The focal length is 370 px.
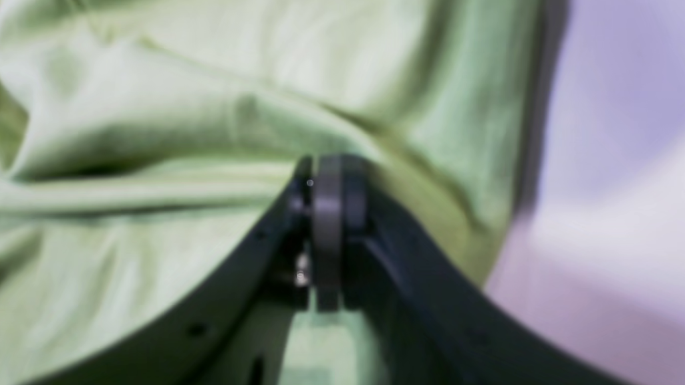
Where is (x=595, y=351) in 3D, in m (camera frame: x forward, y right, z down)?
(0.096, 0.067, 0.042)

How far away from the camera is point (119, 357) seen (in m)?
0.05

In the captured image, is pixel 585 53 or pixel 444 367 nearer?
pixel 444 367

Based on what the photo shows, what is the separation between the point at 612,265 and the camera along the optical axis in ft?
0.31

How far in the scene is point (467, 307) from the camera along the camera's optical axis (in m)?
0.06

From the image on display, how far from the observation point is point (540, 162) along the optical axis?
100 millimetres

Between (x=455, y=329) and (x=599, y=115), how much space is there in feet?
0.25

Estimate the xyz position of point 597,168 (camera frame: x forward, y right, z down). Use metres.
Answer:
(0.096, 0.066, -0.006)

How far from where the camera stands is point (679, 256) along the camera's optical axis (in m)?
0.09

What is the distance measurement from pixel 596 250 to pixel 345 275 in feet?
0.22

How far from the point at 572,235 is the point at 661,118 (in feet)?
0.12

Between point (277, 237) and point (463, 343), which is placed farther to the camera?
point (277, 237)

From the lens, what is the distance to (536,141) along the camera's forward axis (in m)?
0.10

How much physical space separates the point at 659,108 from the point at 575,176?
0.03 metres

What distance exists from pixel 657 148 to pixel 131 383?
4.78 inches

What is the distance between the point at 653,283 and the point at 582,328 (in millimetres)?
20

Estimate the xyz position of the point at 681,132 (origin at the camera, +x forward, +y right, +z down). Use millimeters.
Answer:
(92, 84, -15)

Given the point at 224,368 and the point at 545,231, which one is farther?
the point at 545,231

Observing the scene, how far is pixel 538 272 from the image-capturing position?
0.327 ft

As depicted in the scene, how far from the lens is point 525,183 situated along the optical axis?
0.10 m

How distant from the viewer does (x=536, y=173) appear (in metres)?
0.10
